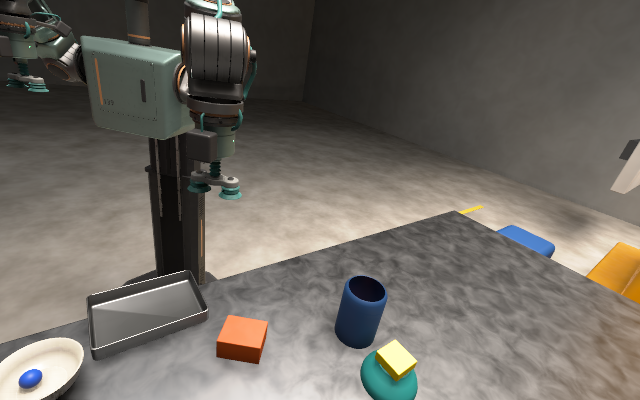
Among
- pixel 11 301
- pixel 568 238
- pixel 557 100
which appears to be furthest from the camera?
pixel 557 100

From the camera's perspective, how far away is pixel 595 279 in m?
2.151

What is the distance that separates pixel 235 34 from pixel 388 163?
5.101 m

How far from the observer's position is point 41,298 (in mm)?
1686

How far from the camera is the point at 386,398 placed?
23.01 inches

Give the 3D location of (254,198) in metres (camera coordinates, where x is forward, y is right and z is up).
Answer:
(3.219, -0.700, 0.016)

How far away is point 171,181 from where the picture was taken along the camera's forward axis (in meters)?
1.274

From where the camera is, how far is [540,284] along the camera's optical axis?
3.482 ft

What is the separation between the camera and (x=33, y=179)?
2839 millimetres

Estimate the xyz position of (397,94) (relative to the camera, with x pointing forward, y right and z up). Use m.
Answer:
(7.382, 1.900, 2.586)

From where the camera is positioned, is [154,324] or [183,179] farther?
[183,179]

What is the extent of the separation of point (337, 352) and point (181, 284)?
434mm

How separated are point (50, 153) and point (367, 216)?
3.644 metres

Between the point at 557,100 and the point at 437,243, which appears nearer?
the point at 437,243

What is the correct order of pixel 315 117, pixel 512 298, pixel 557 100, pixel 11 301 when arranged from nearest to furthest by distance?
pixel 512 298
pixel 11 301
pixel 557 100
pixel 315 117

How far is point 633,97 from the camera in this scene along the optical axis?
424.7cm

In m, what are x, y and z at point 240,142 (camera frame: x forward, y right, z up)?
(4.973, -1.313, 0.950)

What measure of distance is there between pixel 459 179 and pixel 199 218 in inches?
185.70

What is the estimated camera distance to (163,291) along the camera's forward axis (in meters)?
0.756

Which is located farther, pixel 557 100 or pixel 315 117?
pixel 315 117

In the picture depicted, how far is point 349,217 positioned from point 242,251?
1246 mm

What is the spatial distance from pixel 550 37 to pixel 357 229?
4.861m

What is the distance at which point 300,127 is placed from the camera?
22.091ft
